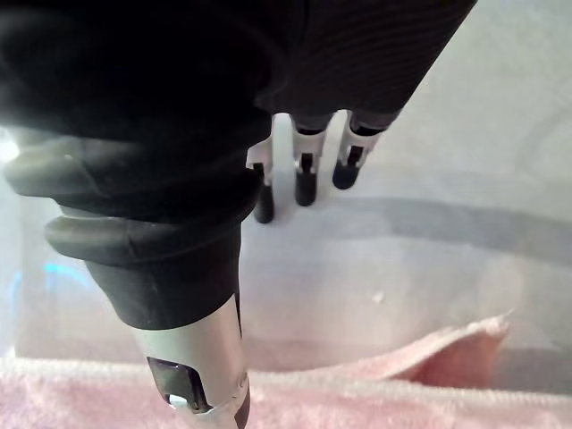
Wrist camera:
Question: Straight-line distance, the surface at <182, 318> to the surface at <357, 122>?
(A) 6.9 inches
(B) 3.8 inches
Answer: B

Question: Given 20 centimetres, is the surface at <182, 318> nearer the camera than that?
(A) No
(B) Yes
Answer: B

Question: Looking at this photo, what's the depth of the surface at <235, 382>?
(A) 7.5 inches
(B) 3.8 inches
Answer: B

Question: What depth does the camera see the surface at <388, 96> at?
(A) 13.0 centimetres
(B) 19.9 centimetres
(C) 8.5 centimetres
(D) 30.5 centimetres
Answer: C

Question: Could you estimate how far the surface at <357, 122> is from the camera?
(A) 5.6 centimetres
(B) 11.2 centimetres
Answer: B

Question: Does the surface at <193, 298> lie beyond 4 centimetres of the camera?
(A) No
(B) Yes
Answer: B

